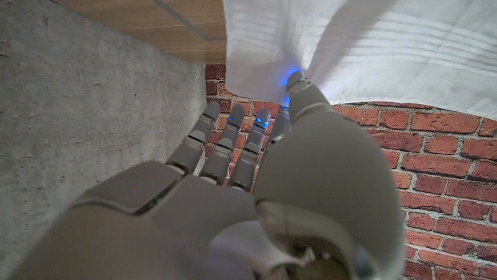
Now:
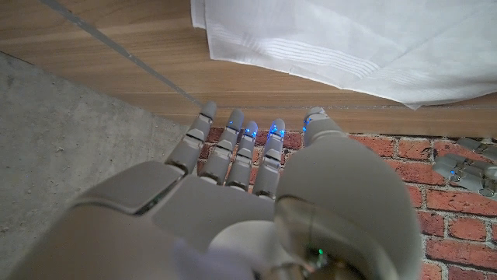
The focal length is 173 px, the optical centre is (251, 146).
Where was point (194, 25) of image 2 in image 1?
out of view
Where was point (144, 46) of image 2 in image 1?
out of view
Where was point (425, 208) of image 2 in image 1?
[409, 129]
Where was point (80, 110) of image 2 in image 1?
[102, 47]
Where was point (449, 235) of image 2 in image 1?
[424, 150]
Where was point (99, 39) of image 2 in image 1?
out of view
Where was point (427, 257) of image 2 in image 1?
[402, 168]
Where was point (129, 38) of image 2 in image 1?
out of view
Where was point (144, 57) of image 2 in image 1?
out of view
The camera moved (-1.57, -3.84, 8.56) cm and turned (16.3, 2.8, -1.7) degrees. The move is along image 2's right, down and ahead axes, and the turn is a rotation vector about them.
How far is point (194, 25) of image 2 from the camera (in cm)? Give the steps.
Same point in image 1: out of view, so can't triangulate
Depth: about 18.2 cm
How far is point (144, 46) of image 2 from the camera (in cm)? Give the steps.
Same point in image 1: out of view, so can't triangulate
Depth: about 22.5 cm
